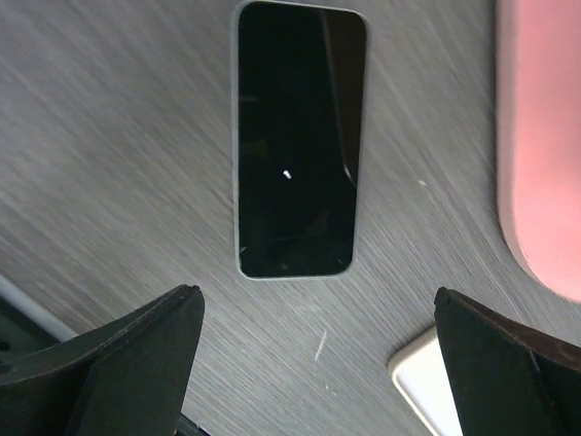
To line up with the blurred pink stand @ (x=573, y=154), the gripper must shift right.
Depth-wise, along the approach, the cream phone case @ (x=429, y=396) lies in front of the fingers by 2.6 cm.
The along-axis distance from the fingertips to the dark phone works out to 10.5 cm.
